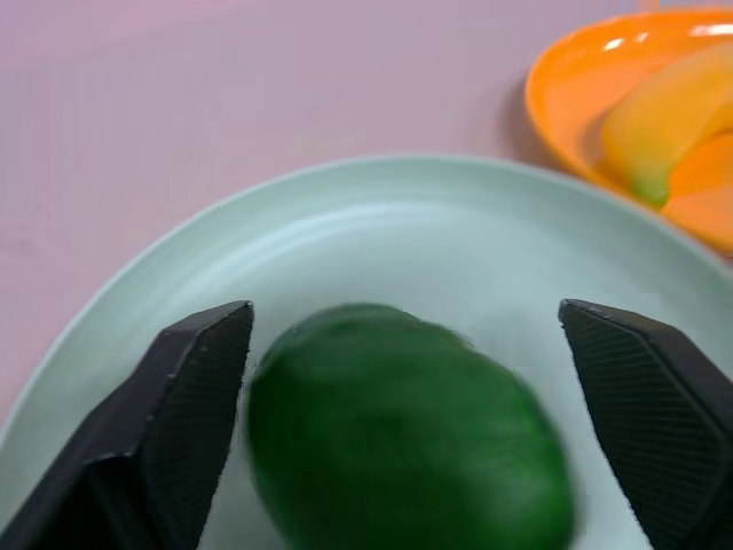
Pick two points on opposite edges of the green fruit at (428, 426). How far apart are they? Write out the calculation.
Real size ~ 6.2 cm
Edges: (246, 426), (553, 426)
Size in the image = 553 - 246 = 307 px
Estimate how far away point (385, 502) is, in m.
0.07
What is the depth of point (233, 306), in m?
0.10
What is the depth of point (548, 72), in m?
0.22
